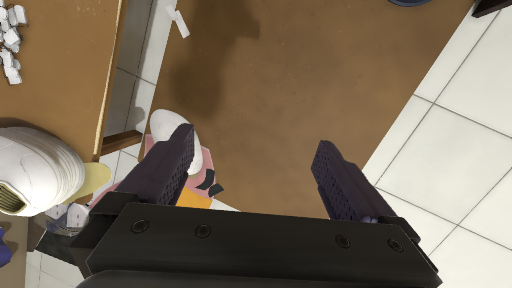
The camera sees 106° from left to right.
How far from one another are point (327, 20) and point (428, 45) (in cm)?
28.2

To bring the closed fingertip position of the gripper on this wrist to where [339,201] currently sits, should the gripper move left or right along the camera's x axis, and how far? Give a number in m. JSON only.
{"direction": "right", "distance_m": 0.048}

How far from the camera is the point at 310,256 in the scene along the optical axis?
5.5 cm

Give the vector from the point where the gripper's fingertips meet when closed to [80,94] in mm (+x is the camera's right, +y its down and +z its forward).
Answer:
(-362, -105, 249)

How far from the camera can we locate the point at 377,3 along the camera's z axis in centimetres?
52.9

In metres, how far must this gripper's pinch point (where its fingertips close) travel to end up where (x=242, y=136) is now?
0.54

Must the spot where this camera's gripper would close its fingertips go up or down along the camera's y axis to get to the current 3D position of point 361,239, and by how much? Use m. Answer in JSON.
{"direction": "down", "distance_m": 0.028}

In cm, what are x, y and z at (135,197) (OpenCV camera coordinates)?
(-4.6, 2.1, 7.5)

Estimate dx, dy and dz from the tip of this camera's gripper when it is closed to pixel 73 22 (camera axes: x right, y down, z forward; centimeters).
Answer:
(-34.1, -23.0, 21.2)

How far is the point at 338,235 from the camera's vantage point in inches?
2.48

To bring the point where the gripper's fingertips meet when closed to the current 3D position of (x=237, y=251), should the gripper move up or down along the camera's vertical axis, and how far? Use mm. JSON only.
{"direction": "down", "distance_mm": 26}

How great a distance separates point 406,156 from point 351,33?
1.363ft

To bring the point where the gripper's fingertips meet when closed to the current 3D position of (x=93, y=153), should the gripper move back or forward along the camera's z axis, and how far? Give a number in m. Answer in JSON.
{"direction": "forward", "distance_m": 0.284}

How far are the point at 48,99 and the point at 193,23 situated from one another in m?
0.42

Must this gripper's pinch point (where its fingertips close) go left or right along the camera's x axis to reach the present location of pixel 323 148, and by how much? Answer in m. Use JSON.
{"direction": "right", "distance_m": 0.049}

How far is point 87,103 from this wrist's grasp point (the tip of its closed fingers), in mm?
440

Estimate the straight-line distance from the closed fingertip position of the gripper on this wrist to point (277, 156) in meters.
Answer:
0.54

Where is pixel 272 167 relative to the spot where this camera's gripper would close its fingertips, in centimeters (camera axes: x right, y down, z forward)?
(5.9, 8.1, 54.5)

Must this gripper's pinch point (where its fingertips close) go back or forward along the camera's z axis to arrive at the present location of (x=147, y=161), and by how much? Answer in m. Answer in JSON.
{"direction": "back", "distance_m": 0.057}

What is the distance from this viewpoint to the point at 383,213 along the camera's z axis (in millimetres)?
88
